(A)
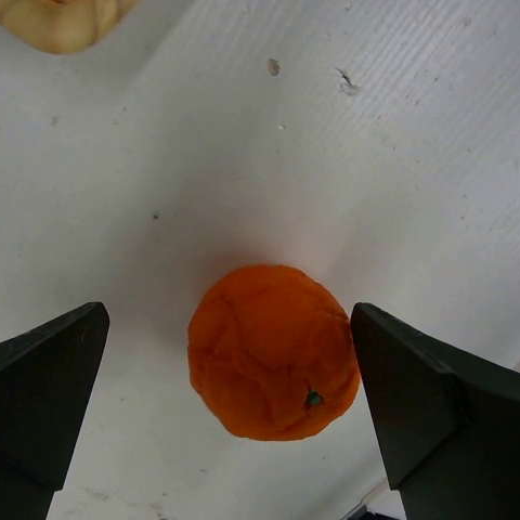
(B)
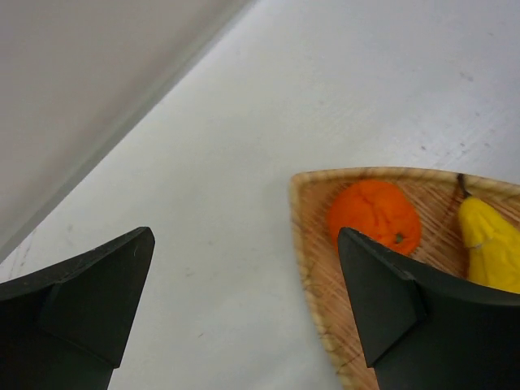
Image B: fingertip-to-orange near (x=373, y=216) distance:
0.109 metres
